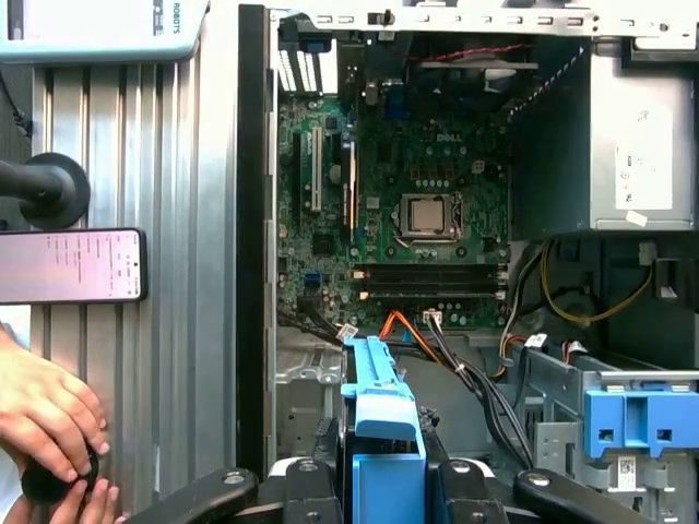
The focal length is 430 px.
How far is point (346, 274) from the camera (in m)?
0.451
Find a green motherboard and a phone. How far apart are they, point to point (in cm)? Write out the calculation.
Green motherboard: at (387, 199), depth ≈ 45.3 cm
Phone: at (83, 266), depth ≈ 45.3 cm
Gap across the image ≈ 32.9 cm
Depth gap = 45.3 − 45.3 = 0.0 cm
Straight-line distance = √(gap across the image² + depth gap²) = √(32.9² + 0.0²) = 32.9 cm
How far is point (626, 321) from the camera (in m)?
0.418
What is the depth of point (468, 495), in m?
0.097
